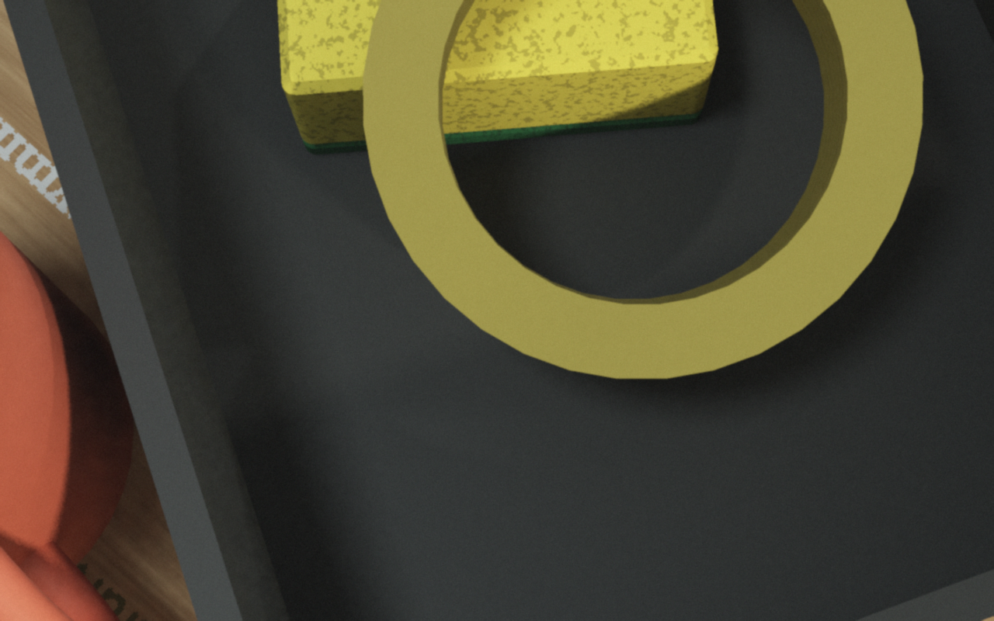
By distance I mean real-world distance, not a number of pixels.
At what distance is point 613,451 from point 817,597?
0.168ft

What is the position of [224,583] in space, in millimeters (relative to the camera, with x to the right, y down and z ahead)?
(-45, 45, 293)

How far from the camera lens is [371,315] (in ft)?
1.24

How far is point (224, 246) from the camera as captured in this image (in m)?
0.38

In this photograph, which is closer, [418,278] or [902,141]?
[902,141]

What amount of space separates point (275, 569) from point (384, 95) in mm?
104

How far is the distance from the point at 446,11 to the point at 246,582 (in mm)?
110

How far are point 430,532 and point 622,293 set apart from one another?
0.07 metres

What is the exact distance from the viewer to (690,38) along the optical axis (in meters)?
0.35

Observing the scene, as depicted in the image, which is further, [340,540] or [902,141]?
[340,540]

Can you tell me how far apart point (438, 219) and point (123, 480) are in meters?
0.10

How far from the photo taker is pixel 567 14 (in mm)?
352

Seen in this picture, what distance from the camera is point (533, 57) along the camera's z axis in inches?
13.77

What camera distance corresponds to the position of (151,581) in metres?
0.37

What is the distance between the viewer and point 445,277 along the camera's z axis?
32.8 cm

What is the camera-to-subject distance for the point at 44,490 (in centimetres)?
32.3

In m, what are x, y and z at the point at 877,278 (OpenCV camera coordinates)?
(0.081, -0.007, 0.378)

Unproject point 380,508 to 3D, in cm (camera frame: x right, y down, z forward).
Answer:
(-2.4, 4.1, 36.8)

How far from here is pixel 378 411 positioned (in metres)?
0.37

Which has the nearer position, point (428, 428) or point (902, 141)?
point (902, 141)

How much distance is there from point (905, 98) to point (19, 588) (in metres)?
0.18
